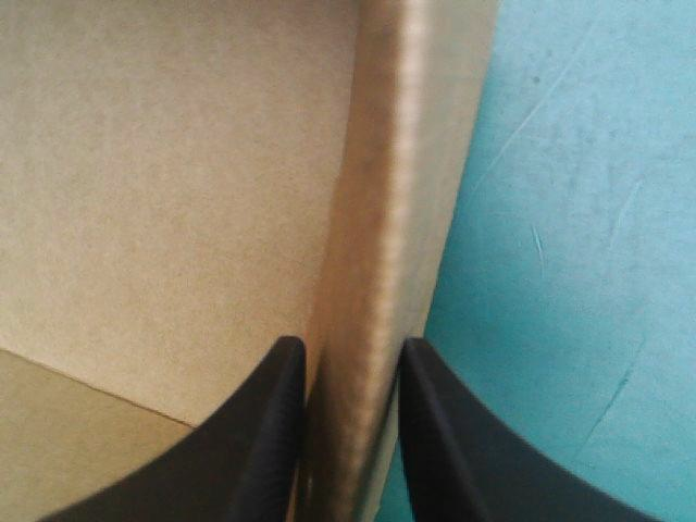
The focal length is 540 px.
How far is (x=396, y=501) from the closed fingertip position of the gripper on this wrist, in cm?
10.6

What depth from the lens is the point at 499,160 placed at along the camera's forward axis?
192mm

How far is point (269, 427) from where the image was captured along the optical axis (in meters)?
0.082

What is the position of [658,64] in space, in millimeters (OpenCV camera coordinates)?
(103, -57, 180)

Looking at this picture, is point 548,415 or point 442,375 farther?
point 548,415

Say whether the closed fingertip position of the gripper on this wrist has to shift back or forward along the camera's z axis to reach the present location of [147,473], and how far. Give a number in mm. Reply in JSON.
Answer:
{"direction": "back", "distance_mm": 53}

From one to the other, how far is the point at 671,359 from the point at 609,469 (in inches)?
1.67

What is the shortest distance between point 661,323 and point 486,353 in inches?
2.25

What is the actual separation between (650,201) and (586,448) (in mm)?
86

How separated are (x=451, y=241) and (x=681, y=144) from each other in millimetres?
80

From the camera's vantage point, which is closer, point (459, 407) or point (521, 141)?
point (459, 407)

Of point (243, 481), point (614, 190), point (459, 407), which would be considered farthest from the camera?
point (614, 190)

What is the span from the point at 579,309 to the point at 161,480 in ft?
0.514

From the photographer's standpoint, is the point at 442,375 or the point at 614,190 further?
the point at 614,190

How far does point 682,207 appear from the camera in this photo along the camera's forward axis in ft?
0.584

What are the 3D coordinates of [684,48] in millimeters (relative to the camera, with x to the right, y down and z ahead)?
(111, -62, 178)

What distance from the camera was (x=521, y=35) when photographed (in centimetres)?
19.1

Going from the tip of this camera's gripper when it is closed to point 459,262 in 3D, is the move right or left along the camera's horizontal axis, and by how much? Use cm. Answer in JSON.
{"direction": "right", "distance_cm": 4.0}

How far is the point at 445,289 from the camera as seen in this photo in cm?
19.7

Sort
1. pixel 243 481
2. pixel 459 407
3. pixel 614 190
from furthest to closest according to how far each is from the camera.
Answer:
pixel 614 190, pixel 459 407, pixel 243 481

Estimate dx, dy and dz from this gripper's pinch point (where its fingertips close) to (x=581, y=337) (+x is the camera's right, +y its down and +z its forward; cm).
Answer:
(7.9, 0.3, 6.3)

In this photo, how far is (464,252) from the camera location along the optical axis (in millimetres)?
195

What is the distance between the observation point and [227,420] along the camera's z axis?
8.4 cm

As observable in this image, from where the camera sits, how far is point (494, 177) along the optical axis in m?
0.193

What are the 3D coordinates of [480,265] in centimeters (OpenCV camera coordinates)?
(4.8, 1.1, 19.3)

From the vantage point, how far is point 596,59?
0.606ft

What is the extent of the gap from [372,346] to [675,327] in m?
0.124
